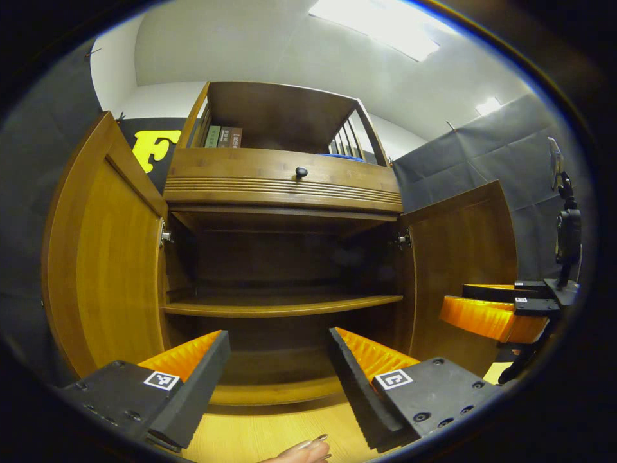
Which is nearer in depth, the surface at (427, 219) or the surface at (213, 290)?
The nearer one is the surface at (427, 219).
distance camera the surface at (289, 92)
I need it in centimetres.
61.2cm from the camera.
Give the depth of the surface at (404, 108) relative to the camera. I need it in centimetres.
I'd estimate 177.1cm.
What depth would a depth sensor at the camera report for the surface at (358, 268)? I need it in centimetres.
69.6cm, roughly.
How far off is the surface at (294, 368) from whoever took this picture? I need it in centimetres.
The depth is 57.5cm.
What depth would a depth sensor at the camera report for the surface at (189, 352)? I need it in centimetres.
Roughly 9.0cm.
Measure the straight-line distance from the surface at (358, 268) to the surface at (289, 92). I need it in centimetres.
77.7cm or so.
